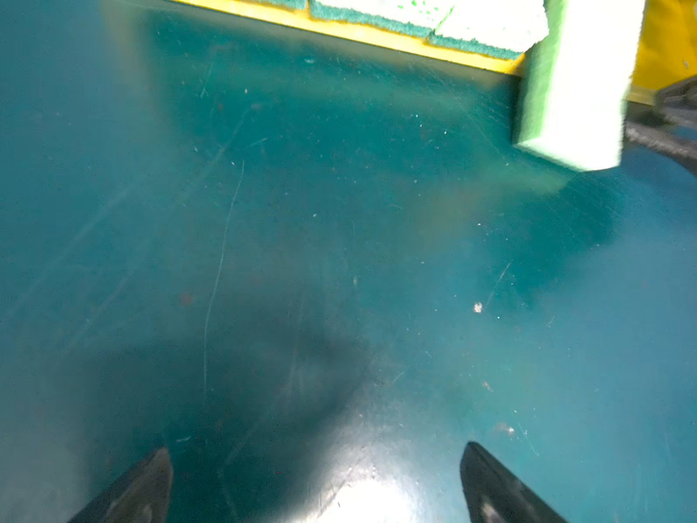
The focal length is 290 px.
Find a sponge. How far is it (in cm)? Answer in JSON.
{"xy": [578, 79], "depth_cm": 17.3}
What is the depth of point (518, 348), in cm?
16.4
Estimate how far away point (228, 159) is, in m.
0.12
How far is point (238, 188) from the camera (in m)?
0.12
